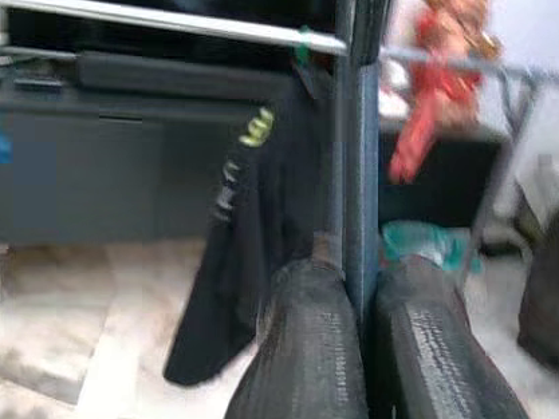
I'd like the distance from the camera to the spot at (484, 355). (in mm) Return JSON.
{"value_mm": 65}
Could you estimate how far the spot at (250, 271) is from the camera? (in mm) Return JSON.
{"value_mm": 888}
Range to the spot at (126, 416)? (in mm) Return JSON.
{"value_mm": 1148}
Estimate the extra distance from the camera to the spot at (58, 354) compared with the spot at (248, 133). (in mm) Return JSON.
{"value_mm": 431}
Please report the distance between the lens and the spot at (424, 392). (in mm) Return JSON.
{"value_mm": 59}
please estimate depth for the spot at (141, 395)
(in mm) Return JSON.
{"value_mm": 1211}
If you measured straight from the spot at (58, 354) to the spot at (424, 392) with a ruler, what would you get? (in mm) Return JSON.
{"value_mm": 1394}
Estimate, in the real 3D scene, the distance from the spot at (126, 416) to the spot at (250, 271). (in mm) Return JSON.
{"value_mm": 513}
